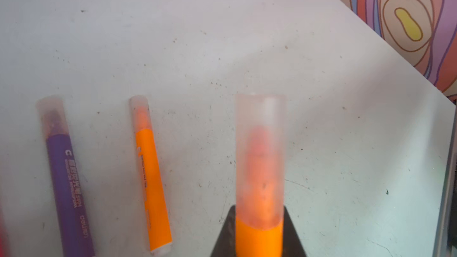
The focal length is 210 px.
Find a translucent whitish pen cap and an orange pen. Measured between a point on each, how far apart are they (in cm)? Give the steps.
Translucent whitish pen cap: pixel (51, 108), depth ~ 18.8 cm
Orange pen: pixel (156, 216), depth ~ 17.3 cm
Offset in the image plane ~ 12.9 cm
Depth offset = 18.8 - 17.3 = 1.5 cm
Total distance = sqrt(offset in the image plane**2 + depth offset**2) = sqrt(12.9**2 + 1.5**2) = 13.0 cm
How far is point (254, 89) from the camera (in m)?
0.295
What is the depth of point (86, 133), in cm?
19.2
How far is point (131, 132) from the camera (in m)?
0.207
